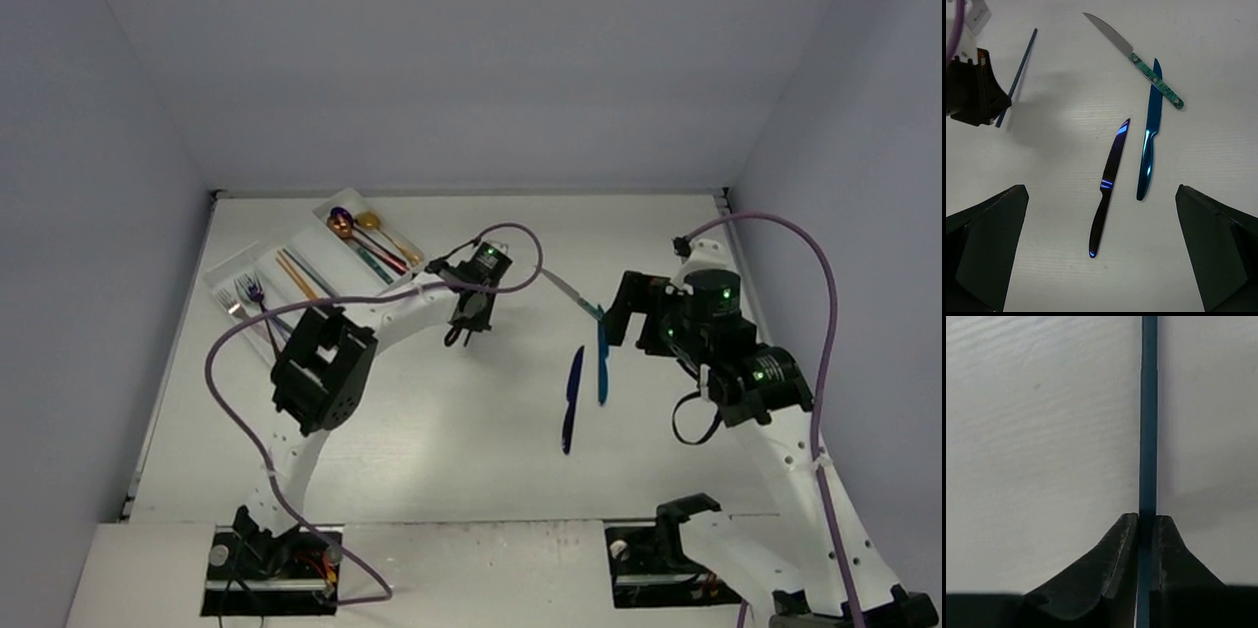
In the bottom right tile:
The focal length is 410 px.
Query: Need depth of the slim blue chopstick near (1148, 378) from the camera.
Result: Roughly 5.6 inches
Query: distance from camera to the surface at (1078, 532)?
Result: Roughly 6.7 inches
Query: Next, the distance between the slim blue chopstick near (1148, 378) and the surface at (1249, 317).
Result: Roughly 1.6 inches
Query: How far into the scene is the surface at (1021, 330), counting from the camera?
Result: Roughly 5.9 inches
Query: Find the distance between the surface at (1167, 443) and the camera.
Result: Roughly 6.0 inches
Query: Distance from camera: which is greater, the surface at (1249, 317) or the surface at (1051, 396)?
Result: The surface at (1051, 396)
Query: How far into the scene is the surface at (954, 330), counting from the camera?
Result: Roughly 6.1 inches
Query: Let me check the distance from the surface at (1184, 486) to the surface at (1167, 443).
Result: Roughly 0.7 inches
